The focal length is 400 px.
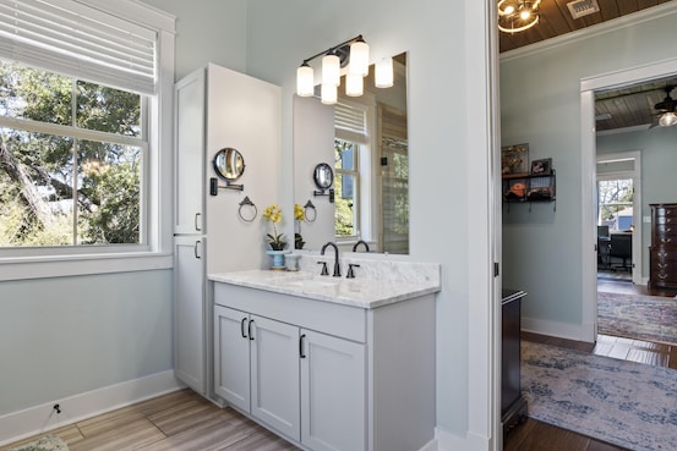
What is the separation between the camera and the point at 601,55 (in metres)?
3.69

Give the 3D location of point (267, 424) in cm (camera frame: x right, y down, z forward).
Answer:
(-37, 104, 206)

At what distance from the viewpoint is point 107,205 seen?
2.55m

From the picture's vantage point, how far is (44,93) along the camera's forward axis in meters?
2.31

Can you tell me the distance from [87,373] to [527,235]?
4.00 m

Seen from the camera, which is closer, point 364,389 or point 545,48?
point 364,389

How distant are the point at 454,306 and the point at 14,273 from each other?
7.54 feet

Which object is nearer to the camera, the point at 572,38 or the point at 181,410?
the point at 181,410

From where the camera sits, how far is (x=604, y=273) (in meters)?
8.29

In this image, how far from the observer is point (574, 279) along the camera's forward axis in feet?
12.5

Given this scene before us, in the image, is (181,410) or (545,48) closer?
(181,410)

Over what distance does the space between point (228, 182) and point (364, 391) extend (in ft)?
5.16

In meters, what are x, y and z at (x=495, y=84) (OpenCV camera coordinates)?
(0.74, -0.67, 1.88)

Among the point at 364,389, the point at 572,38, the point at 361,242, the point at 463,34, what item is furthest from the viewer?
the point at 572,38

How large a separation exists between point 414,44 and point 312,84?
27.9 inches

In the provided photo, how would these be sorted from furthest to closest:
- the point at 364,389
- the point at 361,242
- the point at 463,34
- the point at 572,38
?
1. the point at 572,38
2. the point at 361,242
3. the point at 463,34
4. the point at 364,389

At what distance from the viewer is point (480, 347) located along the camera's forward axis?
1790 mm

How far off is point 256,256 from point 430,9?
1.82 meters

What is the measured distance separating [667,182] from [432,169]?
7.16 meters

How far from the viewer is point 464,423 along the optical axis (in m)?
1.86

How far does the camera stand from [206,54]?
2.96 meters

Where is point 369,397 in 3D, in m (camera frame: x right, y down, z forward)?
(0.12, 0.70, 1.59)

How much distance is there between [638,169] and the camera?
714 cm
